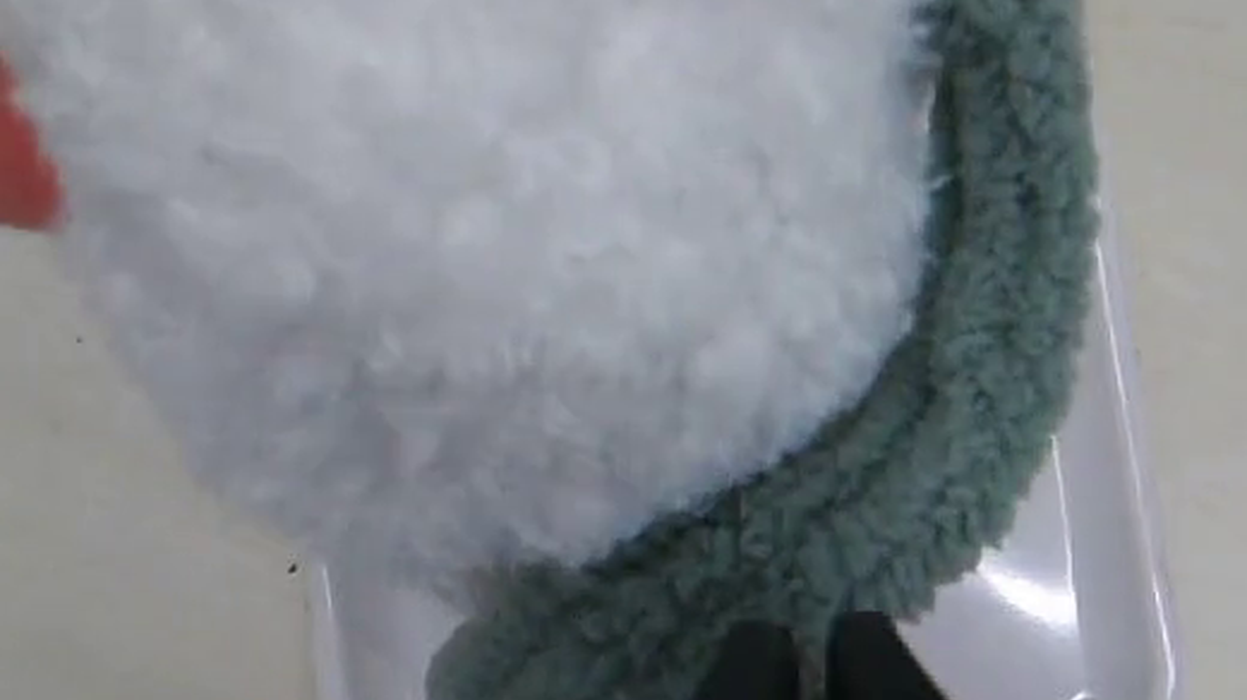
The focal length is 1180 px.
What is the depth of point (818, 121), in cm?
11.1
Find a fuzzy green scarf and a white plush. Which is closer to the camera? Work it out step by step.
Fuzzy green scarf: at (562, 682), depth ≈ 13.9 cm
White plush: at (492, 224), depth ≈ 10.1 cm
Compare the depths: 10.1 < 13.9
Closer: white plush
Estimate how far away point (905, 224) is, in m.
0.13
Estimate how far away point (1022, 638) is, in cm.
28.7
